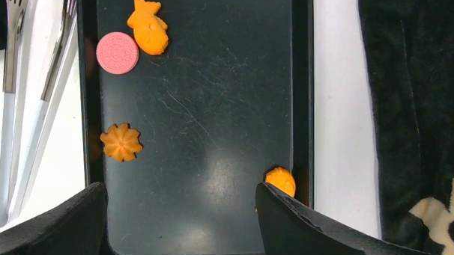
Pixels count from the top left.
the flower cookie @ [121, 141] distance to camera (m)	0.349
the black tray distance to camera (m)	0.358
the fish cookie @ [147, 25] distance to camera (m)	0.336
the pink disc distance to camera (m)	0.347
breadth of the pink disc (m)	0.046
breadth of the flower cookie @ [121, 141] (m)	0.039
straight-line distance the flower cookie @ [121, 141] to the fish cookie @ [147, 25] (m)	0.125
